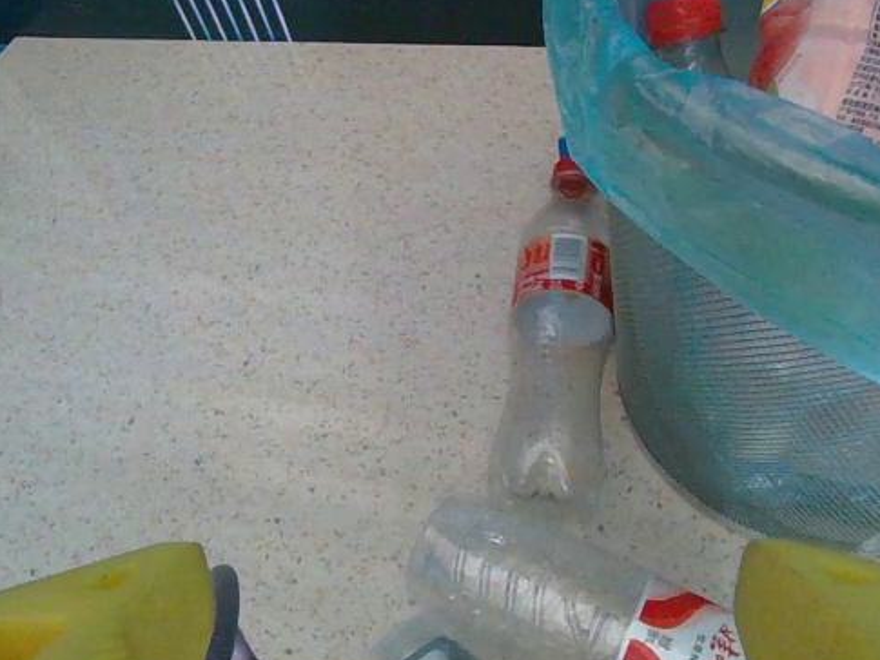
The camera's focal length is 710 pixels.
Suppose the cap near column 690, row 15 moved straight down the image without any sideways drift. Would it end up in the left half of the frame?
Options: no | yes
no
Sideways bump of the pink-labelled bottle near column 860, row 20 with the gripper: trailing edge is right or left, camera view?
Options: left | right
left
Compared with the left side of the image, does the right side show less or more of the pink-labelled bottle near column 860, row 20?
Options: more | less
more
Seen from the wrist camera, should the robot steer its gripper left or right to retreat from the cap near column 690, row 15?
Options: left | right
left
